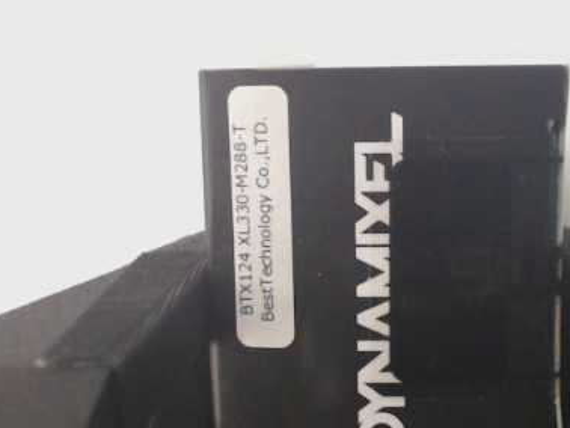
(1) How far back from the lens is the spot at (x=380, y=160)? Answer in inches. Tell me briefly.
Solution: It's about 5.2 inches away.
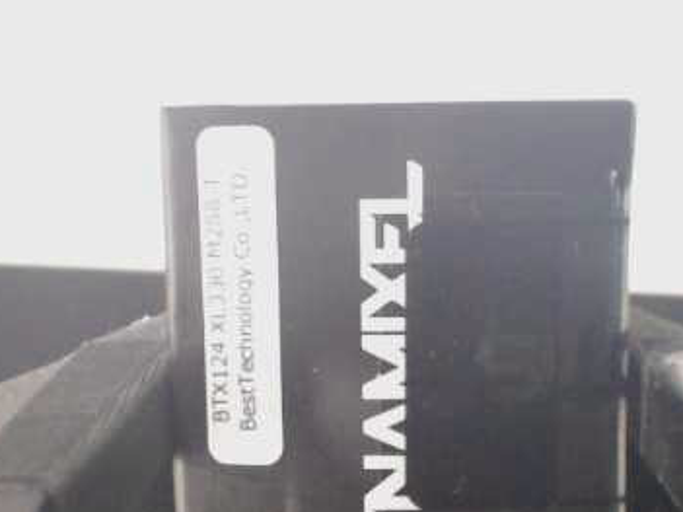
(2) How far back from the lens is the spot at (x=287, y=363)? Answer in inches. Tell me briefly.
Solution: It's about 5.5 inches away.
